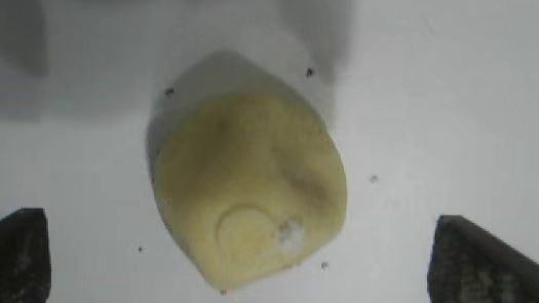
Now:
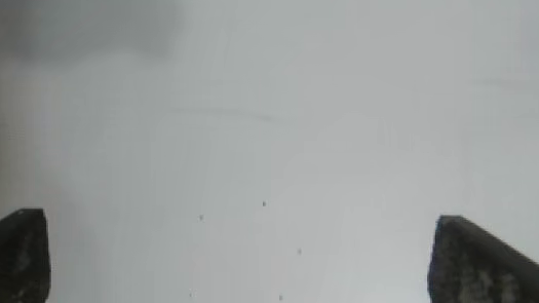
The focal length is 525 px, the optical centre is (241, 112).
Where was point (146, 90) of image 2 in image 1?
out of view
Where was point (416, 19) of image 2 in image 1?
out of view
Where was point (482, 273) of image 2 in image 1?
on the gripper
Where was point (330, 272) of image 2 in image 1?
[387, 186]
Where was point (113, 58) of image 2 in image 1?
out of view
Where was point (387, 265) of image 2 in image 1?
[498, 178]
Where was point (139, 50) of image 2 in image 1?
out of view
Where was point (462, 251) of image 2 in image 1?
on the gripper
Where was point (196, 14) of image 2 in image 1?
out of view
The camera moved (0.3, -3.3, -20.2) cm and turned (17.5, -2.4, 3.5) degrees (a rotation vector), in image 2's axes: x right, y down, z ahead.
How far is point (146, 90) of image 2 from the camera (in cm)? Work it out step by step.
In image 1: out of view, so can't triangulate
Estimated depth ≈ 39.8 cm
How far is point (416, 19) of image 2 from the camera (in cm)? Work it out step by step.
In image 1: out of view, so can't triangulate
Estimated depth ≈ 40.1 cm
